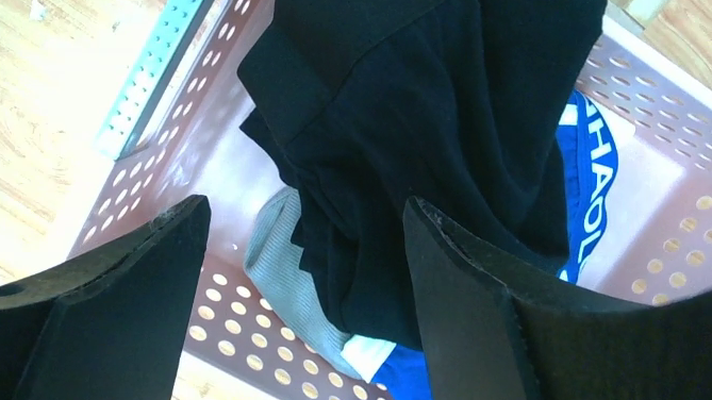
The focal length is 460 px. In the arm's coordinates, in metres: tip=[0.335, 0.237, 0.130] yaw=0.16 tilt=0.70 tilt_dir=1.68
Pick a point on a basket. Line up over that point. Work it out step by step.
Basket: pixel (691, 239)
Where the gripper would land: (306, 186)
Error right in the picture ≈ 0.211 m
Error up in the picture ≈ -0.048 m
Picture right, in the arm's axes = (cos(yaw), sin(yaw)) = (cos(0.16), sin(0.16)) = (0.987, 0.159)
Picture up, in the arm's axes = (-sin(yaw), cos(yaw)) = (-0.159, 0.987)
Move = error right × picture right + error up × picture up = 0.211 × (0.987, 0.159) + (-0.048) × (-0.159, 0.987) = (0.216, -0.014) m
Target = tip + move = (0.335, 0.237) + (0.216, -0.014) = (0.551, 0.223) m
Distance to move = √(0.216² + (-0.014)²) = 0.216 m
Lined up before the move (within 0.02 m)? 0.216 ≥ 0.02, so no
